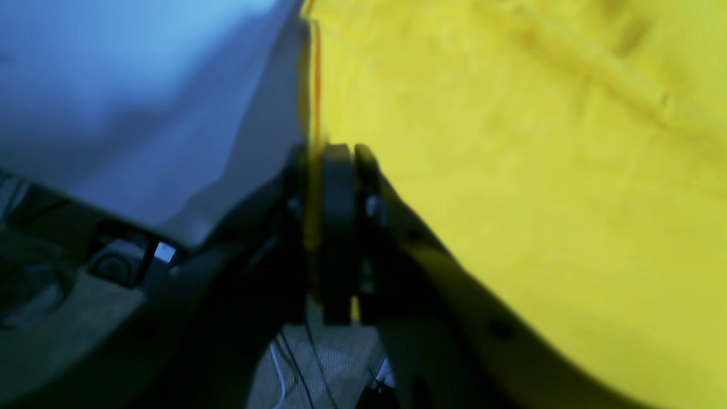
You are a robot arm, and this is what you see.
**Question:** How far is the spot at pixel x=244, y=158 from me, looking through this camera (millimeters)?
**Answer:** Close to 143 millimeters.

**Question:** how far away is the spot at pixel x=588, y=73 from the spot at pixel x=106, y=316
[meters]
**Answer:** I get 0.797 meters.

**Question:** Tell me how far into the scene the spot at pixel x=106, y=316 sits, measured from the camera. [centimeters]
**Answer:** Looks like 70.7 centimeters.

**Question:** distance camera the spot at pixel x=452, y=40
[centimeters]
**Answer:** Roughly 15.2 centimeters.

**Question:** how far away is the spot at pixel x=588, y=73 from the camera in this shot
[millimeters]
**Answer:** The spot at pixel x=588, y=73 sits about 170 millimeters away.

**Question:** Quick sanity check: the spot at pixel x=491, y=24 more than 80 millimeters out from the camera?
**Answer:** yep

